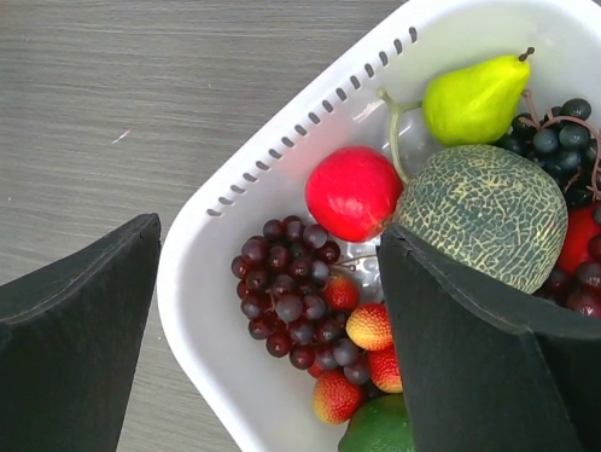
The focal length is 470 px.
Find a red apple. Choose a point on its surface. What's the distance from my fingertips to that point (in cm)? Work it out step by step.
Where the fingertips would meet: at (266, 229), depth ≈ 14.9 cm
Red apple: at (355, 185), depth ≈ 36.8 cm
Ahead = object depth - fingertip depth = 36.8 - 14.9 = 21.9 cm
Right of the fingertips ≈ 6.5 cm
Down from the fingertips ≈ -0.8 cm
Total distance = √(ahead² + right² + down²) = √(21.9² + 6.5² + (-0.8)²) = 22.9 cm
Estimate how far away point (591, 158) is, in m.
0.326
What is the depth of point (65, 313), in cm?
8.4
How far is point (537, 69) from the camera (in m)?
0.334
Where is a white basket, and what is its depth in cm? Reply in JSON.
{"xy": [468, 21], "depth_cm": 30.5}
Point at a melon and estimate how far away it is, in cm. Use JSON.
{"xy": [479, 202], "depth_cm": 30.0}
